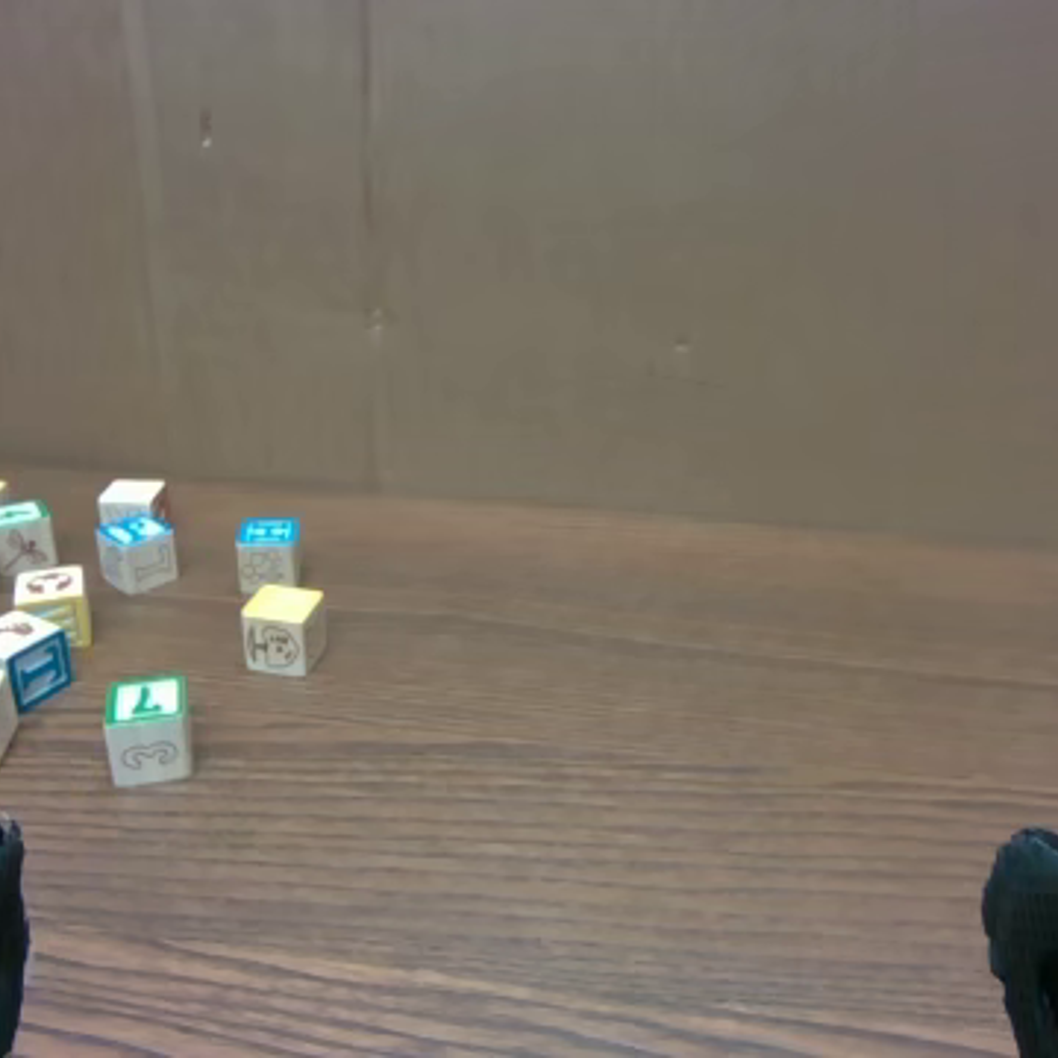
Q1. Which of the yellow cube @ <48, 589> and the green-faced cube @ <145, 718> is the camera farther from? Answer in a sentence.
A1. When the yellow cube @ <48, 589> and the green-faced cube @ <145, 718> are compared by camera distance, the farther is the yellow cube.

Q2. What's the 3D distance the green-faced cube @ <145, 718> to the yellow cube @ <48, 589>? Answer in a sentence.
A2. Measured in 3D, the distance from the green-faced cube @ <145, 718> to the yellow cube @ <48, 589> is 0.127 meters.

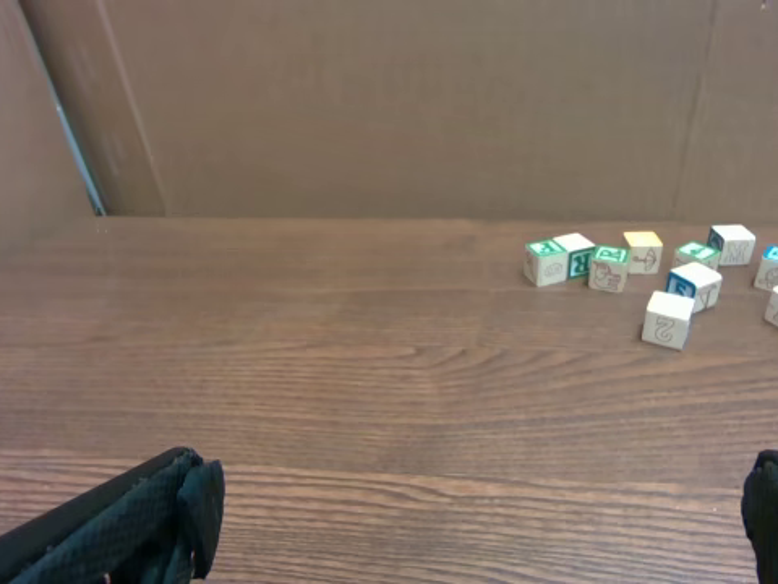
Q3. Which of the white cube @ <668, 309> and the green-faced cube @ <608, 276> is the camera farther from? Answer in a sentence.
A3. When the white cube @ <668, 309> and the green-faced cube @ <608, 276> are compared by camera distance, the farther is the green-faced cube.

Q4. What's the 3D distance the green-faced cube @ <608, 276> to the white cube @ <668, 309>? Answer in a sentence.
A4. Measured in 3D, the distance from the green-faced cube @ <608, 276> to the white cube @ <668, 309> is 0.084 meters.

